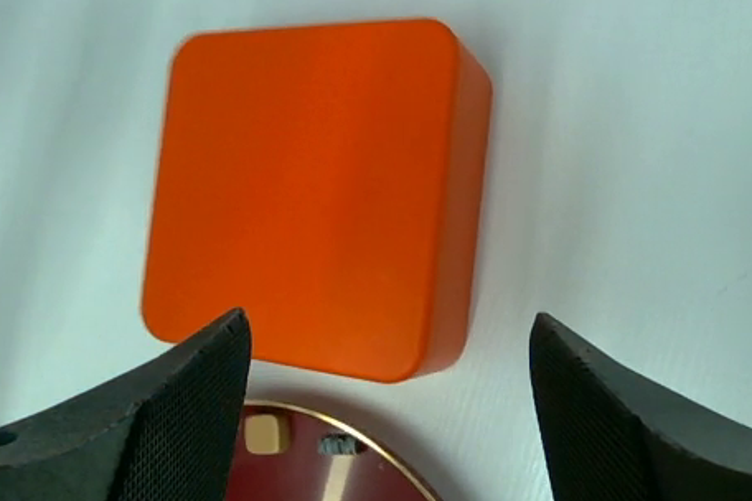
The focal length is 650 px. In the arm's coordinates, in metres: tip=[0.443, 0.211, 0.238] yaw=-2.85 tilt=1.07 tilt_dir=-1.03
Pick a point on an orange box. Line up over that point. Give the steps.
Orange box: at (322, 159)
Spot straight below the gripper: (557, 341)
Gap right in the image: about -0.105 m
Gap up in the image: about 0.092 m
Image right, in the arm's axes = (cos(yaw), sin(yaw)) = (cos(-2.85), sin(-2.85)) = (-0.958, -0.287)
Image up, in the arm's axes = (-sin(yaw), cos(yaw)) = (0.287, -0.958)
Move = gap right * image right + gap up * image up = -0.105 * (-0.958, -0.287) + 0.092 * (0.287, -0.958) = (0.127, -0.058) m
Goal = tip + move = (0.443, 0.211) + (0.127, -0.058) = (0.570, 0.153) m
Length of the move = sqrt(0.127^2 + (-0.058)^2) = 0.140 m
Lined up already (within 0.02 m)? 0.140 >= 0.02, so no
